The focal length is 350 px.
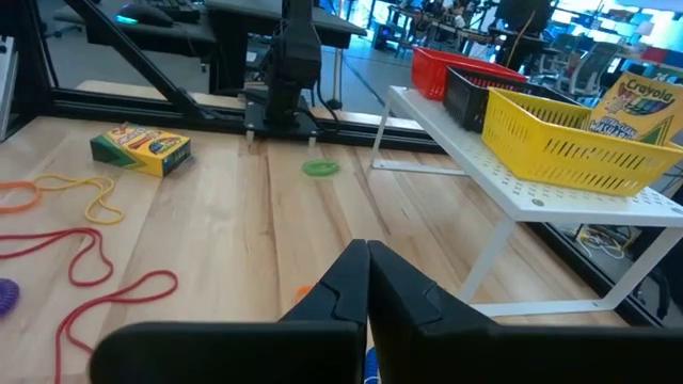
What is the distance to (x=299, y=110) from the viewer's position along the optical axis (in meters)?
0.625

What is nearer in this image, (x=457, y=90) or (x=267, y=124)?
(x=457, y=90)

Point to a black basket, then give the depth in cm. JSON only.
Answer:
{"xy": [481, 96], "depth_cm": 38.0}

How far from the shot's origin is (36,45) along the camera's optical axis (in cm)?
47.2

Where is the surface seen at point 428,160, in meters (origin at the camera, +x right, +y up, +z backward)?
(0.173, 0.066, -0.665)

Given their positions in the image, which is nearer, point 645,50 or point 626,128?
point 626,128

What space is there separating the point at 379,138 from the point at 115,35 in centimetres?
40.9

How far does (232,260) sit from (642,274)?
0.446 meters

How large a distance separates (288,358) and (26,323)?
1.067 ft

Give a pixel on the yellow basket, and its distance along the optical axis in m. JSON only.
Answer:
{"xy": [565, 139], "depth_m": 0.285}

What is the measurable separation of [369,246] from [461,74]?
416mm

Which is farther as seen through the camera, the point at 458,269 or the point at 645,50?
the point at 645,50

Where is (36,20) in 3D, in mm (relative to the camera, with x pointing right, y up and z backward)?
(-410, 237, -466)

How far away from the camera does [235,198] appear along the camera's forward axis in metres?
0.437

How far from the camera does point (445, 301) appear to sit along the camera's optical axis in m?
0.066

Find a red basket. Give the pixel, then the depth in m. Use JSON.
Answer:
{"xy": [443, 65], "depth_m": 0.446}

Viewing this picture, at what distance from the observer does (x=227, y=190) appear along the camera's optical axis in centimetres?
44.9

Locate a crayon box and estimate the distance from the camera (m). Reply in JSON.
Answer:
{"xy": [640, 98], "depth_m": 0.326}

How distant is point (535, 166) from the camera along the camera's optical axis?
1.004 feet

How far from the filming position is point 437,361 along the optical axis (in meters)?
0.049

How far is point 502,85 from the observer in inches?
18.00
